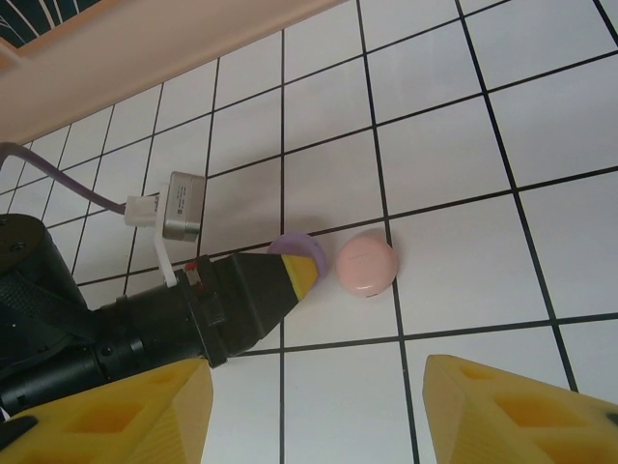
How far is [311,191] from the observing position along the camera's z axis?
36.9 cm

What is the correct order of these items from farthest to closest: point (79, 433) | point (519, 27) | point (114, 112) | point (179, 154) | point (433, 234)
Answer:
point (114, 112)
point (179, 154)
point (519, 27)
point (433, 234)
point (79, 433)

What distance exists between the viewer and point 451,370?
7.9 cm

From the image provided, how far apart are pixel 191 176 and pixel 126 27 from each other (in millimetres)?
396

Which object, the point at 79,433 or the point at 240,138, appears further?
the point at 240,138

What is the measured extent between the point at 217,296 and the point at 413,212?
0.576 ft

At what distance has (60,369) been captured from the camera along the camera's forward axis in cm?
20.1

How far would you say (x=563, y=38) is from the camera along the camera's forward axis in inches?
12.60

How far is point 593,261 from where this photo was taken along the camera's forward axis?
249 mm

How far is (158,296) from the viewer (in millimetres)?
227

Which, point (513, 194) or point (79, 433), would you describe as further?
point (513, 194)

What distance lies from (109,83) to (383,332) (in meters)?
0.59

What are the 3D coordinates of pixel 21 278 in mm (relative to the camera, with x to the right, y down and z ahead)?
(-130, 19, 171)

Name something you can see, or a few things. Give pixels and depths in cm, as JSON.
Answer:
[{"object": "pale pink case", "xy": [367, 263], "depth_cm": 29.4}]

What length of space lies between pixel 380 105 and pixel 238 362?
0.28 metres

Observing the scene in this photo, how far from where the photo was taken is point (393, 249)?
298 millimetres

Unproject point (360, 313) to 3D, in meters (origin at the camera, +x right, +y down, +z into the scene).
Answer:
(0.041, 0.061, 0.302)

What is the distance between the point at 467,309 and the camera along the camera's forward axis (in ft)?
0.89
